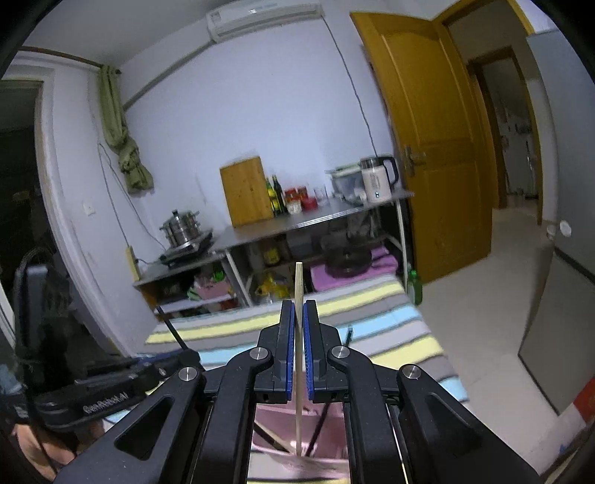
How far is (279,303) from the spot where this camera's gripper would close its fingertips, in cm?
49.7

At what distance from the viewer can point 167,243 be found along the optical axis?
65.28 inches

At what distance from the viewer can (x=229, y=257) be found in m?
1.257

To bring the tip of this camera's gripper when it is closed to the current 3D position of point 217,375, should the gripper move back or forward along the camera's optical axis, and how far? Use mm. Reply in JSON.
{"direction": "back", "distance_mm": 59}

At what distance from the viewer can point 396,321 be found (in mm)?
419

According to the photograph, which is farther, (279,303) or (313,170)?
(313,170)

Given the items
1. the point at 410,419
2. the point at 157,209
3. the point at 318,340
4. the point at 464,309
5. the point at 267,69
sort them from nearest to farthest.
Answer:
the point at 410,419 < the point at 318,340 < the point at 464,309 < the point at 267,69 < the point at 157,209

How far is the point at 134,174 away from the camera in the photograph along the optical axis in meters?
1.364

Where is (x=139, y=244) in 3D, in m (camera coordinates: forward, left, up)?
(1.403, 1.147, 0.035)

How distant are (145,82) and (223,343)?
6.542ft

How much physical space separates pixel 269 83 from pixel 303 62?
0.300 metres

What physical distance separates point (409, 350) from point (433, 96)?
1.499 meters

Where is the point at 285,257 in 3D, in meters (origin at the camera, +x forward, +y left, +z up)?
(1.617, 0.072, -0.053)

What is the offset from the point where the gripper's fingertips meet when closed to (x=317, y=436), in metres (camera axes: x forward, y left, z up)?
(0.049, -0.021, -0.158)

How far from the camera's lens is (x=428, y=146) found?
114.0 centimetres

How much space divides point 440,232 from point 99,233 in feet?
7.353

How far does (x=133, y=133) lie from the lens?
4.350 feet

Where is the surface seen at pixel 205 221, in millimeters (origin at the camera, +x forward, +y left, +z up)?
(1640, 688, 214)

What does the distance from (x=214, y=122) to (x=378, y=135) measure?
3.934 feet

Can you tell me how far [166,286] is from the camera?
1.448 metres

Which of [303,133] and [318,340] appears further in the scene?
[303,133]

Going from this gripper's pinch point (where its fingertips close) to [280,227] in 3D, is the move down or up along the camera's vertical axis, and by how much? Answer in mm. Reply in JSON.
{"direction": "up", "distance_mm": 159}

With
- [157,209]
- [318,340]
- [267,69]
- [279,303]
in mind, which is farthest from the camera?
[157,209]

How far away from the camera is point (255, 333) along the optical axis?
520mm

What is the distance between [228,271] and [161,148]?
3.673 ft

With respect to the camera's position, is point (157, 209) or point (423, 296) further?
point (157, 209)

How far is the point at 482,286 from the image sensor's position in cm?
122.1
